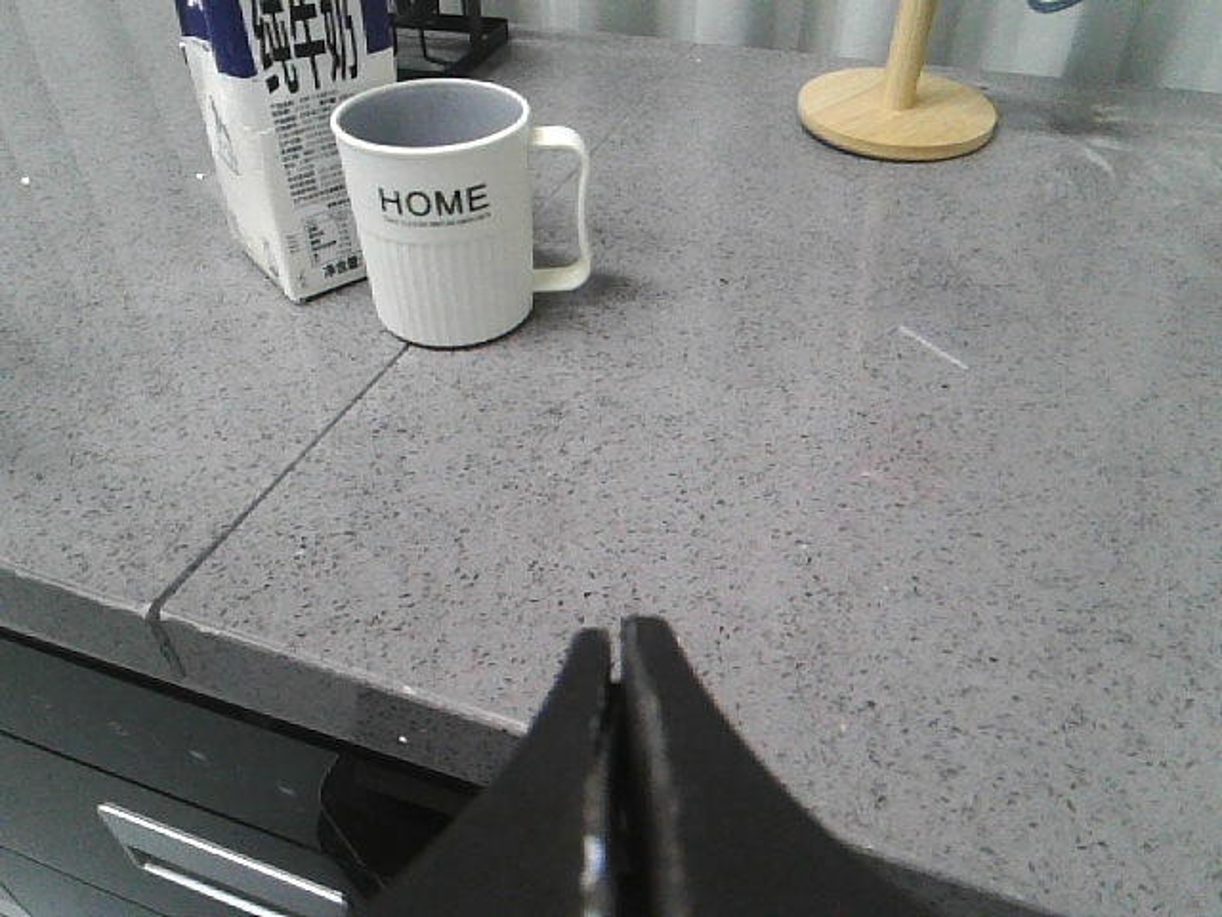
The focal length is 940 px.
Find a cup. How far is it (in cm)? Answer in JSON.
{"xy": [434, 151], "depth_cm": 36.8}
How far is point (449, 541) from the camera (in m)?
0.339
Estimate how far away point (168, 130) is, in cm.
63.8
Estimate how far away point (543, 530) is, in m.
0.342
